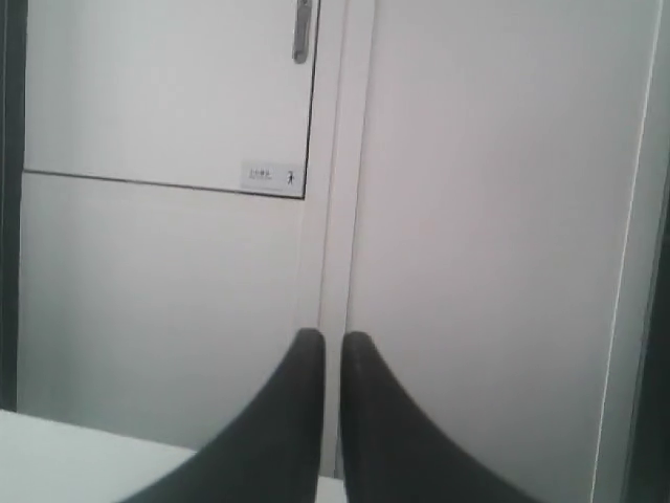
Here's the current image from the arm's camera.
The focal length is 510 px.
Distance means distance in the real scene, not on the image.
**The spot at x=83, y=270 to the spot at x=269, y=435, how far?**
Approximately 115.6cm.

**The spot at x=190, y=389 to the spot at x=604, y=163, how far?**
Approximately 89.0cm.

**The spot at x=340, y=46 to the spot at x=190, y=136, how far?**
Approximately 35.4cm.

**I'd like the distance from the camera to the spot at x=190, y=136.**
Approximately 103.7cm.

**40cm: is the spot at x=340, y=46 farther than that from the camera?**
Yes.

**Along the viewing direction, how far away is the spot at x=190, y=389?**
Approximately 107.5cm.

